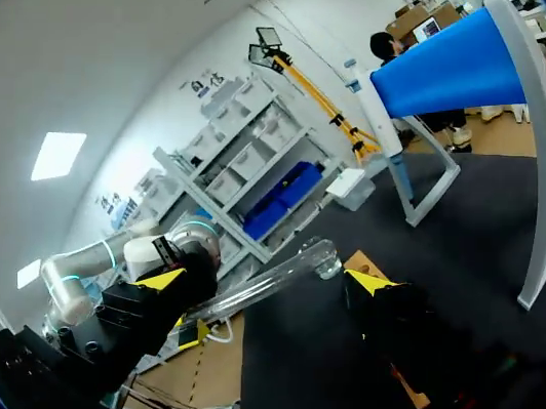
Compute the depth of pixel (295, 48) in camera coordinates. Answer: about 208.1 cm
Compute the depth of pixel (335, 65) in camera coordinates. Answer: about 214.9 cm
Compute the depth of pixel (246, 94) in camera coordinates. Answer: about 173.9 cm
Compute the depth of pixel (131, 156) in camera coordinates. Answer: about 225.4 cm
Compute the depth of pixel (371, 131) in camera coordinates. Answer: about 231.7 cm
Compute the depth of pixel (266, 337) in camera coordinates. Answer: about 44.2 cm
